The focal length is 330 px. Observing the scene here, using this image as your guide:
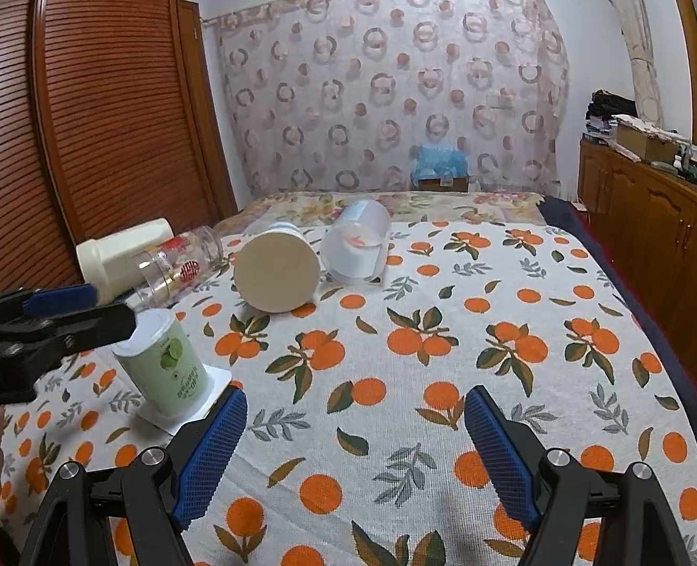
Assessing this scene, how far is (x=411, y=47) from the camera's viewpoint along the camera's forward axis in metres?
1.61

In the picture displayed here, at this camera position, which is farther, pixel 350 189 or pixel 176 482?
pixel 350 189

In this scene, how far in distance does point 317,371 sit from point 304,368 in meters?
0.01

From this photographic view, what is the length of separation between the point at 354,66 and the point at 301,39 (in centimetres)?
42.3

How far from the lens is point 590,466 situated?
111 millimetres

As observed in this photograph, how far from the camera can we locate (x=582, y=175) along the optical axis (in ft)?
5.47

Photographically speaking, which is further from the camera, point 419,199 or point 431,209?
point 419,199

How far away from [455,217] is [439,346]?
1.02 m

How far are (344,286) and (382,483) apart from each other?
18.3cm

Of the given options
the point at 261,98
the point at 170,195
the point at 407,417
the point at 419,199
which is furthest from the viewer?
the point at 261,98

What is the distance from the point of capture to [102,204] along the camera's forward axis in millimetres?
806

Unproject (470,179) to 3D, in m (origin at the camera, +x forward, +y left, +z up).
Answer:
(1.940, -0.785, 0.687)

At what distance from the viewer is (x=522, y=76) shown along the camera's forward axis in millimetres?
1487

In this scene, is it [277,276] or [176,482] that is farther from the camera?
[277,276]

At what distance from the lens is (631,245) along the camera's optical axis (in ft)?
3.72

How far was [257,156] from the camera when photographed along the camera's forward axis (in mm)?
2207

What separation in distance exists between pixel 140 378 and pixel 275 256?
0.14 m

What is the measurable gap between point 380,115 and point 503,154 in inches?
32.55

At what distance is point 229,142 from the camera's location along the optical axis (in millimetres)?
2156

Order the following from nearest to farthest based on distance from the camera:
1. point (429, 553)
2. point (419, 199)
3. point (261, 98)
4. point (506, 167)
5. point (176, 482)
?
point (176, 482), point (429, 553), point (419, 199), point (506, 167), point (261, 98)

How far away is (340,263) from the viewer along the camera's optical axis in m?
0.29

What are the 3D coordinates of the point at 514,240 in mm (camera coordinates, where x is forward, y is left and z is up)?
(326, -183, 50)

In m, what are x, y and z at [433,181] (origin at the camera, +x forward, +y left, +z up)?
(1.849, -0.509, 0.619)
